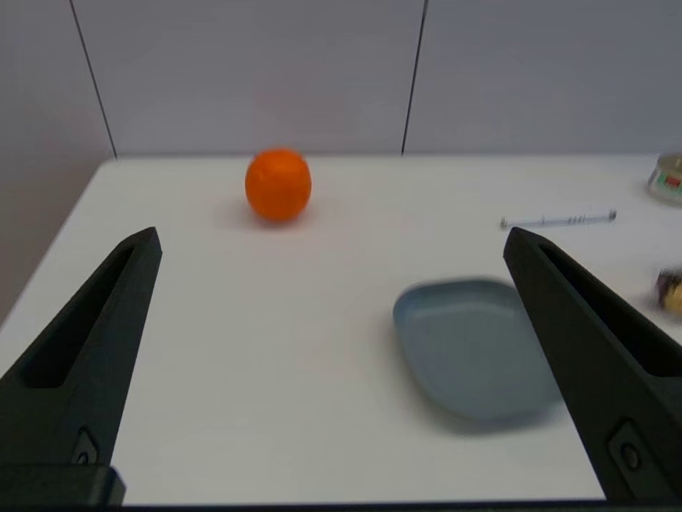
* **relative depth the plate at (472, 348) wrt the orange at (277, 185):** -0.087 m
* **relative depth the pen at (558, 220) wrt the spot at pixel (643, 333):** 0.454 m
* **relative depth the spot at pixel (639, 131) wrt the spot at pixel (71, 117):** 0.100 m
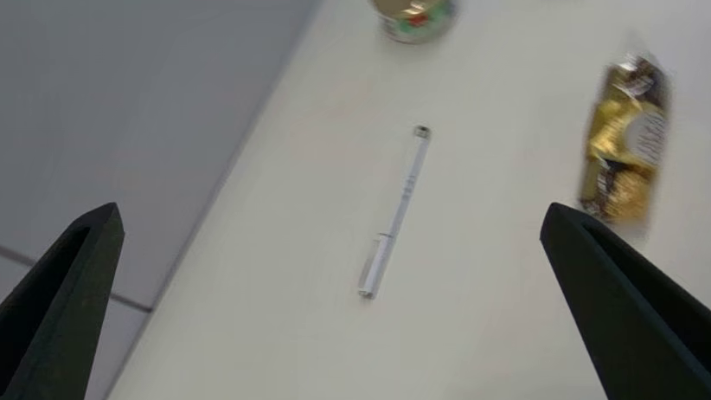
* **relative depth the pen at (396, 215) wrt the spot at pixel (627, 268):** 0.318 m
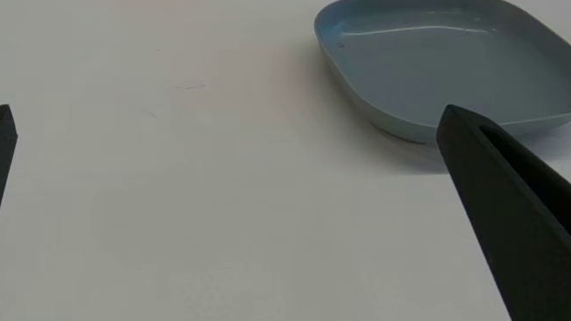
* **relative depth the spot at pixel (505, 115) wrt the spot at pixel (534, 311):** 0.216 m
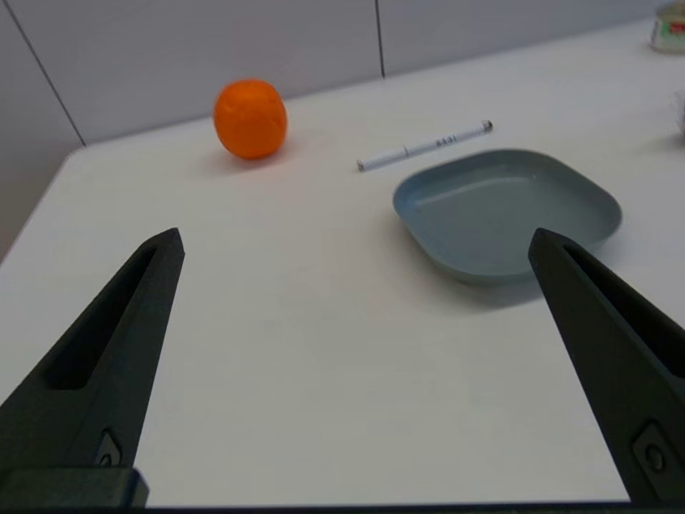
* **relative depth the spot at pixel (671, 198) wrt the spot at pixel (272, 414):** 0.086 m
